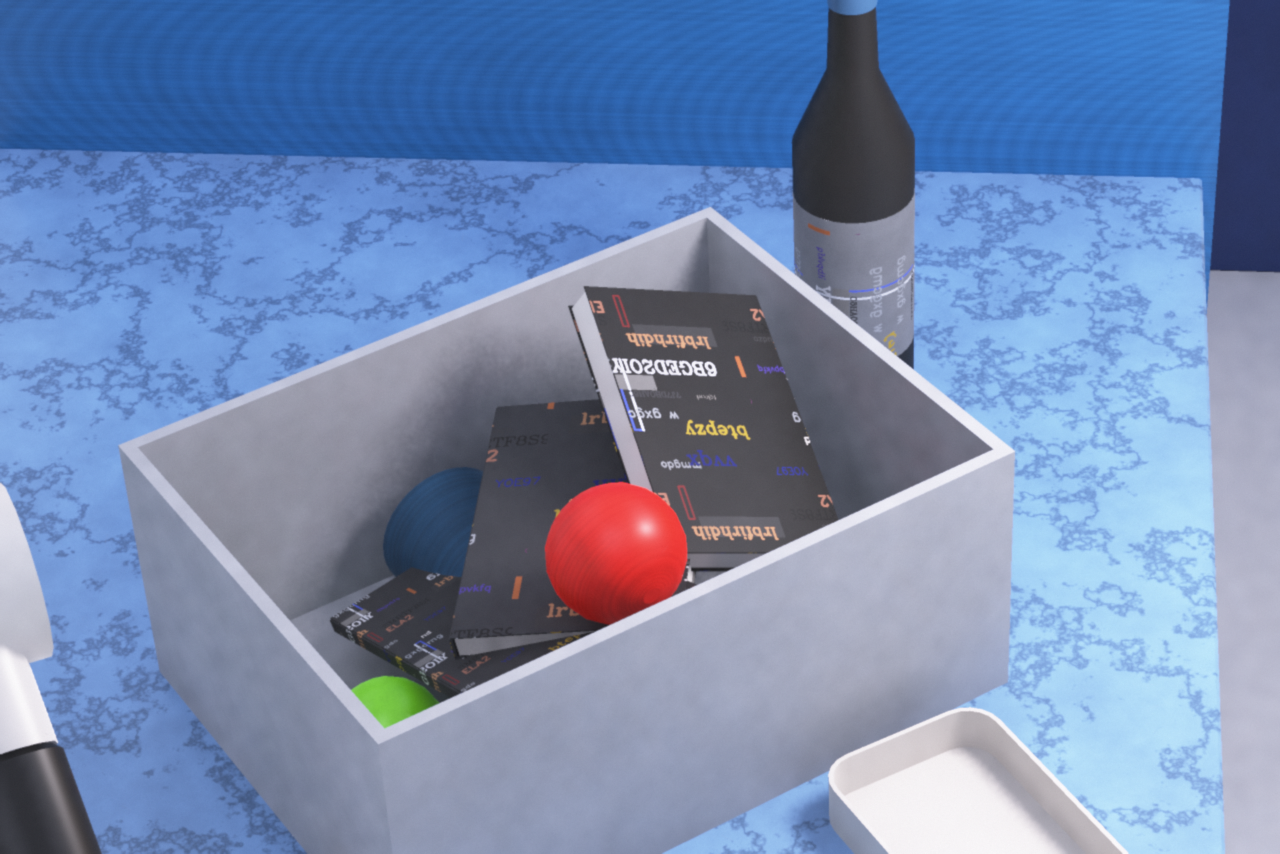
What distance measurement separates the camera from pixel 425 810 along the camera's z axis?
1.663m

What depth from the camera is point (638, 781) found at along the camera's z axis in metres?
1.745

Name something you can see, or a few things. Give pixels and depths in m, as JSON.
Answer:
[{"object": "book", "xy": [704, 418], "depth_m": 1.848}]

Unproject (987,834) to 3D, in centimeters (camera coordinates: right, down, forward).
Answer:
(19.1, 22.4, 178.3)

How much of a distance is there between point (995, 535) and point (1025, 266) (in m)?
0.445

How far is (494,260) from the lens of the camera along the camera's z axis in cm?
225.1

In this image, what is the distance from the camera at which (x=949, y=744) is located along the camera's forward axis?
1.834 metres

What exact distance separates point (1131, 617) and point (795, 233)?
0.325 m

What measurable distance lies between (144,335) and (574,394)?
364mm

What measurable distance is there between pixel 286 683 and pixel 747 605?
0.810ft

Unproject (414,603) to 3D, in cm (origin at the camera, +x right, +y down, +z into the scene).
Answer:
(-13.0, 10.2, 187.1)

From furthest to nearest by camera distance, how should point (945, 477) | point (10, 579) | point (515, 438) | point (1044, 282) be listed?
point (1044, 282), point (515, 438), point (945, 477), point (10, 579)

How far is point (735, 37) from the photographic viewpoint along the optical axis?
7.428 ft

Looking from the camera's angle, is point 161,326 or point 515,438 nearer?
point 515,438

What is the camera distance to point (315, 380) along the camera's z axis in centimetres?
186.9

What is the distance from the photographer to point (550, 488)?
1.860 m

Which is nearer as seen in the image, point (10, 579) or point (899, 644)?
point (10, 579)

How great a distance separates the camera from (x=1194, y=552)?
1.968m
